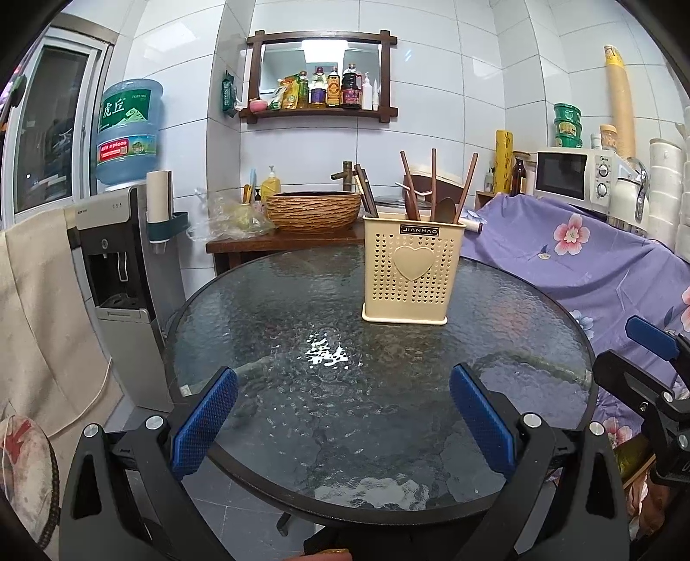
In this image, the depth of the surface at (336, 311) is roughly 17.0 in.
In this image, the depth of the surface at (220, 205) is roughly 34.8 in.
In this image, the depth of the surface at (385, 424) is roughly 8.8 in.
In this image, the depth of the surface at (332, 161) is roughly 47.5 in.
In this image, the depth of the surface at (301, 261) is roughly 26.8 in.
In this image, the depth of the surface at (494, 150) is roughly 47.2 in.
